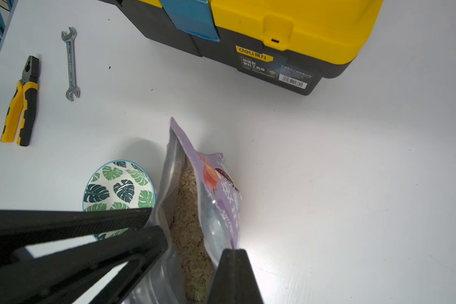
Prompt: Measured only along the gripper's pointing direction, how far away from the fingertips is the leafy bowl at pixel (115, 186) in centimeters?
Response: 20.3

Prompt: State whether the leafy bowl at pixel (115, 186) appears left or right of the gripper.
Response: left

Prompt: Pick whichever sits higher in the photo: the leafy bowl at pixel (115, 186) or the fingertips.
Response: the leafy bowl at pixel (115, 186)

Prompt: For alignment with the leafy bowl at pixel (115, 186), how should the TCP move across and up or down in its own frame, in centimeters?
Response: left by 20.9, then down by 10.9

